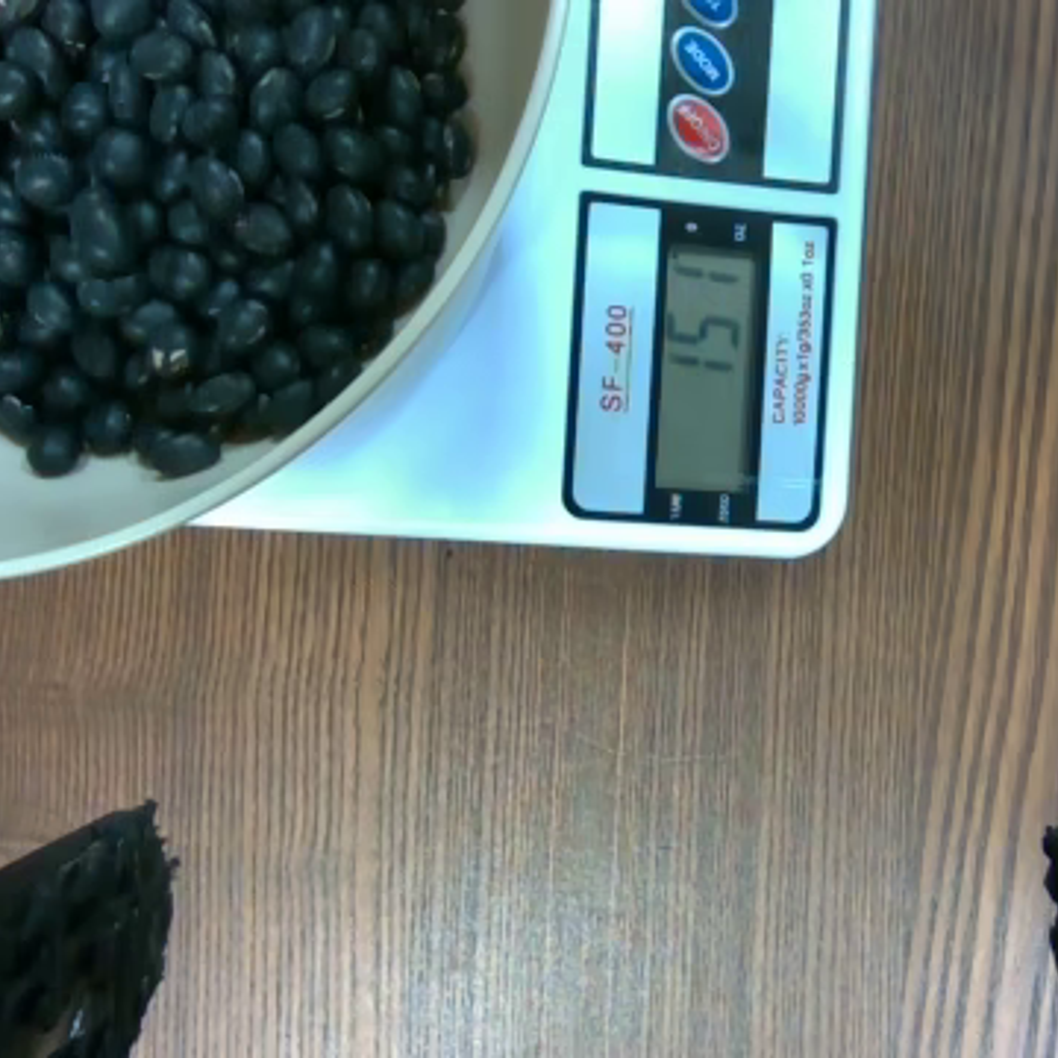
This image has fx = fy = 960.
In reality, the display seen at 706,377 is 2.0 cm wide.
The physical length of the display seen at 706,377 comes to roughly 5.0 cm.
